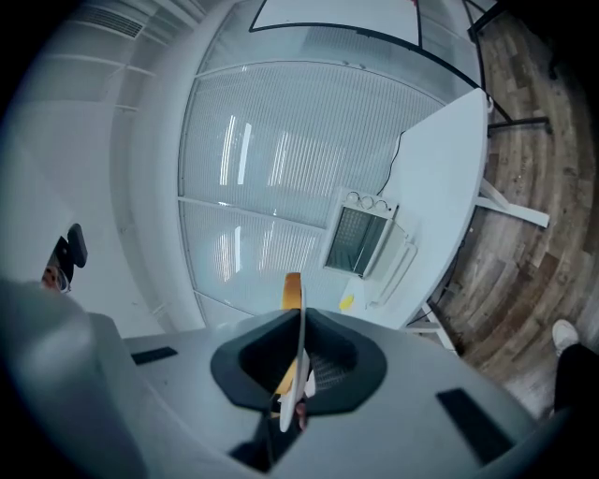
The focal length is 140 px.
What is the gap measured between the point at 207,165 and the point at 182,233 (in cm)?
72.4

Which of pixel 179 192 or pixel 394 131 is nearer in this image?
pixel 394 131

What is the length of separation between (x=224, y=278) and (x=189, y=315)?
137.9 cm

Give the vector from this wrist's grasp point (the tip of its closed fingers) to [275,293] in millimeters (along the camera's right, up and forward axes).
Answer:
(-219, -424, 1073)

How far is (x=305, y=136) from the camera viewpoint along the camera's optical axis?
732 millimetres

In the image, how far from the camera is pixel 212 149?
32.79 inches

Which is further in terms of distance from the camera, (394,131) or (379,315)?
(394,131)

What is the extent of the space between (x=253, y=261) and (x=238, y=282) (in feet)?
1.035

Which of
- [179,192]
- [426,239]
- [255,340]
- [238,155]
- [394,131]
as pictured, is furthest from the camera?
[179,192]

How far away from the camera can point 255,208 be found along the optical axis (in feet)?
3.095

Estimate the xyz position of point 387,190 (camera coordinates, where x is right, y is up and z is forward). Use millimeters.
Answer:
(483, 271, 697)

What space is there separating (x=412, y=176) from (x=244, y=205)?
98.5cm

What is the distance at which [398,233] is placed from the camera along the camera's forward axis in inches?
19.76

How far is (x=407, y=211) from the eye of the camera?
1.543ft

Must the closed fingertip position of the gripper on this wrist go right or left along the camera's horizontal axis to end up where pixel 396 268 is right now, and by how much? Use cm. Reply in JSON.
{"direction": "right", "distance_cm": 32.3}

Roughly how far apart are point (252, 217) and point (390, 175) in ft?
3.032

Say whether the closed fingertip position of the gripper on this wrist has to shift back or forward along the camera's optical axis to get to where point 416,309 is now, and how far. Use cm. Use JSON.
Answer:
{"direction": "forward", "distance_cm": 20.2}

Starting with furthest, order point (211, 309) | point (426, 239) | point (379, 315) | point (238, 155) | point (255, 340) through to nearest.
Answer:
point (211, 309) → point (238, 155) → point (379, 315) → point (426, 239) → point (255, 340)

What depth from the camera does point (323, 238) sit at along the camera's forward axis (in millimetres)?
930

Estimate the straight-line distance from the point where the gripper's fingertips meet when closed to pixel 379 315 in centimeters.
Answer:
53.9

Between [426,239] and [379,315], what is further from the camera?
[379,315]

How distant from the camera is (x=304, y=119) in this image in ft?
2.268

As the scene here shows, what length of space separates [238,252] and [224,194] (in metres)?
0.468

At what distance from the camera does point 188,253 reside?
4.065 feet

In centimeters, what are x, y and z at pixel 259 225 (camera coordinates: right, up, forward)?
(-29.7, 9.2, 97.8)

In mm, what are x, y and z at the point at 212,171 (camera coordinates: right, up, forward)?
(-660, 501, 895)

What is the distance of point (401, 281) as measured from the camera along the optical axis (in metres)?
0.414
